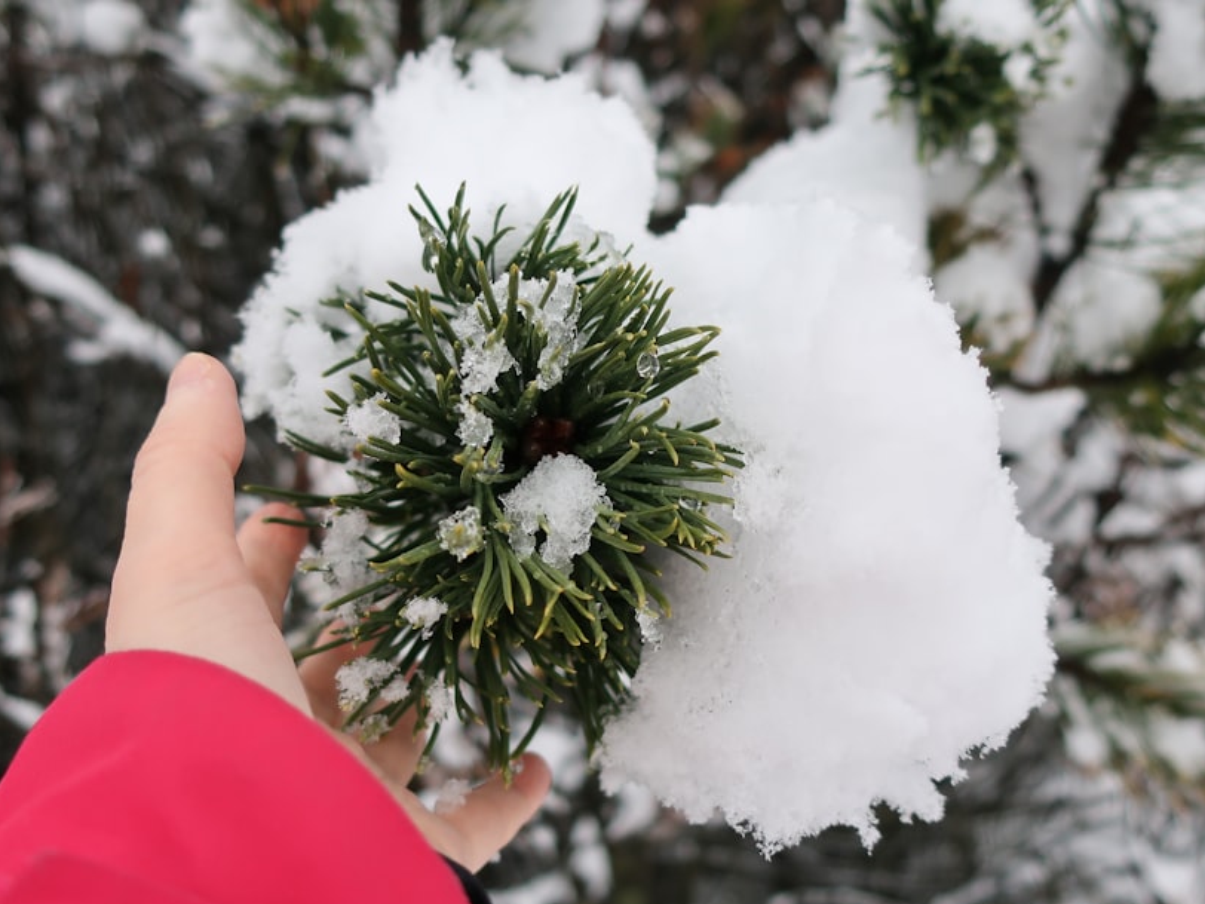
Question: which is deeper the spot at pixel (x=1023, y=63) or the snow pile located at (x=824, y=486)
Answer: The spot at pixel (x=1023, y=63).

Question: What's the camera's distance to the green pine needles located at (x=517, y=478)? I need it in mm. A rough figure will do.
Answer: 180 millimeters.

Question: What's the z-distance of the spot at pixel (x=161, y=502) from the camera? I need it in mm. A rough figure will do.
Answer: 197 millimeters.

Question: How far off is the spot at pixel (x=273, y=760) from whoever took this picture? I need it in mm. A rough figure will do.
Answer: 172 millimeters.

Question: How much is the distance from the snow pile located at (x=824, y=486) to the spot at pixel (x=161, y=502)? I need it in mm. A rough figure will do.
Answer: 129 millimeters.

Question: the depth at the spot at pixel (x=940, y=355)? I need it in mm. A rough figure will do.
Answer: 191 millimeters.

Question: The green pine needles located at (x=517, y=478) is how far from the spot at pixel (x=940, y=355)? I need it in mm. A rough figure will do.
Answer: 84 millimeters.

